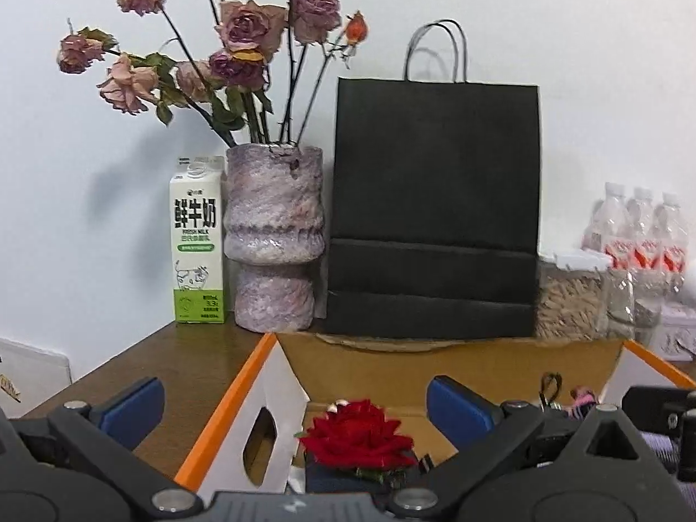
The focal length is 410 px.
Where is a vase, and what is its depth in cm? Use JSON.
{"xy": [273, 223], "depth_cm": 49.2}
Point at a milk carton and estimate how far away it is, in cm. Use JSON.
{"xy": [196, 187], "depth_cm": 54.1}
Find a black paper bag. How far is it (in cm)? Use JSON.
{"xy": [436, 168], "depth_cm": 45.4}
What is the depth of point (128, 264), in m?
0.71
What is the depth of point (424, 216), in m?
0.47
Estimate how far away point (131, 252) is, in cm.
70.0
